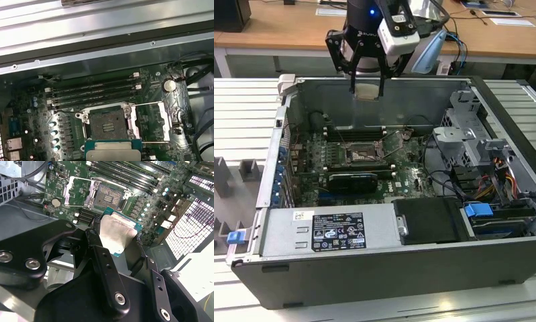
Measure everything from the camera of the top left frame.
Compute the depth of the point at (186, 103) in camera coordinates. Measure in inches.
13.4 in or so.
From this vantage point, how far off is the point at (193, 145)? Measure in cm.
It's roughly 32.3 cm from the lens.
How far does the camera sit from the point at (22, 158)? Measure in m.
Roughly 0.310 m.
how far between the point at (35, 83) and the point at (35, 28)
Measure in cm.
11.6 cm
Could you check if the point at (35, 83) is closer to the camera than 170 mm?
no
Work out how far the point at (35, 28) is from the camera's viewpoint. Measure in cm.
Close to 37.9 cm.
